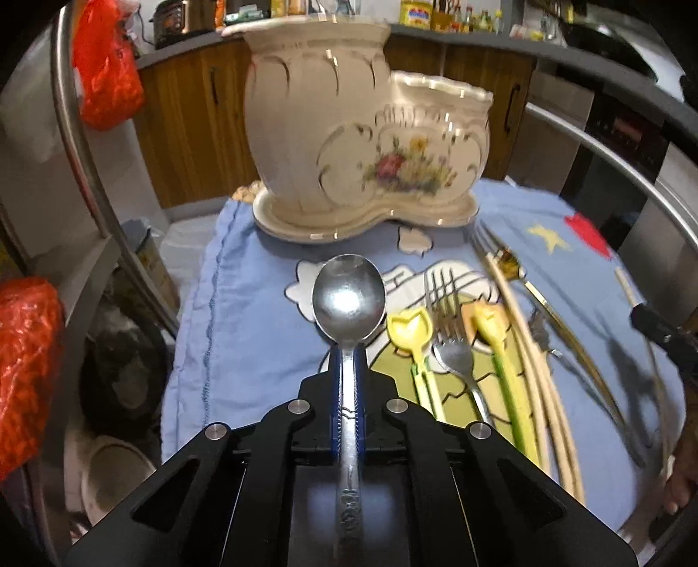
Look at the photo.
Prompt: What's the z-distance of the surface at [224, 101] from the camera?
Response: 70.4 cm.

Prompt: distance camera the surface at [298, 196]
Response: 15.2 cm.

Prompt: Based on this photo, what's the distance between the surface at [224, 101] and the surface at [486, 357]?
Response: 104.2 cm.

